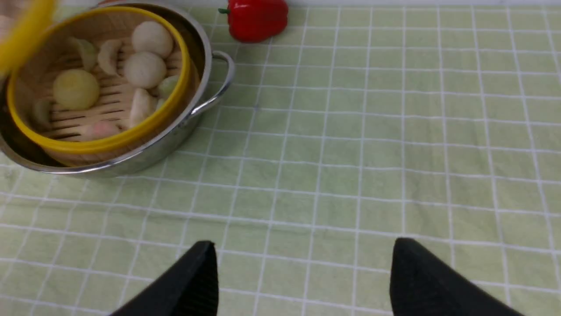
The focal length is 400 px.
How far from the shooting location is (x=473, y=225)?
0.421m

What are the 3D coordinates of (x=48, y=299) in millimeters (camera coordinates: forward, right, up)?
(438, -264, -148)

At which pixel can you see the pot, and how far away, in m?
(206, 52), 0.491 m

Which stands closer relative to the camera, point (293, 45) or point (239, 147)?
point (239, 147)

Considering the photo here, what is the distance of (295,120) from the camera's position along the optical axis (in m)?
0.519

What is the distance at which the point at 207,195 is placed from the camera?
18.85 inches

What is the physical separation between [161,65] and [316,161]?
0.718 ft

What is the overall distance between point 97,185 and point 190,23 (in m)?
0.237

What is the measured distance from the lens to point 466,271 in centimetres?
39.9

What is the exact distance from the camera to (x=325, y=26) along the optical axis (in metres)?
0.601

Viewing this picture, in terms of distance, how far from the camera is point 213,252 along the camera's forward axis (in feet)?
0.374

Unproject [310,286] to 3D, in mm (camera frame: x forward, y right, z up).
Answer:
(410, 22, -125)

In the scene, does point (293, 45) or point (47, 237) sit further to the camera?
point (293, 45)

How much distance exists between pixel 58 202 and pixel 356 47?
1.468 ft

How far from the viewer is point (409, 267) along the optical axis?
10.1cm

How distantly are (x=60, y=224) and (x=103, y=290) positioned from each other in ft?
0.359

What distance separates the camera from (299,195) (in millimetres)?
464

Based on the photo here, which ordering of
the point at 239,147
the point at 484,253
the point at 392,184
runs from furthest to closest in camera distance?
the point at 239,147, the point at 392,184, the point at 484,253
